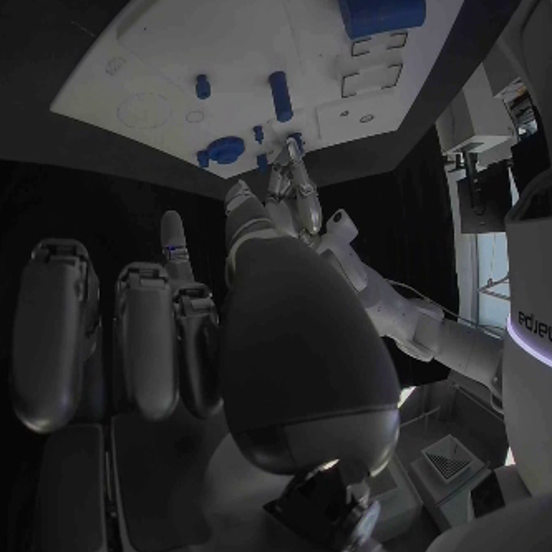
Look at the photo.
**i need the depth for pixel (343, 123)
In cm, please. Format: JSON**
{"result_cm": 32.2}

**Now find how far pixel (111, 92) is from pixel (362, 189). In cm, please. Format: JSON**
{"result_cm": 135.5}

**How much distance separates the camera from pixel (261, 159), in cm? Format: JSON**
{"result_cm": 40.2}

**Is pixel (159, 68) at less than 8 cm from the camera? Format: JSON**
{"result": false}

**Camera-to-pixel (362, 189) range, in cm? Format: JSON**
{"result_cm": 128.3}

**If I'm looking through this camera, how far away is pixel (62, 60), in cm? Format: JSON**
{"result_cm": 8.6}

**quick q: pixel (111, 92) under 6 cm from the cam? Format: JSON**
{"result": false}

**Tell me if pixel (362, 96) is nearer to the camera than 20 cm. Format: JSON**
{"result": false}

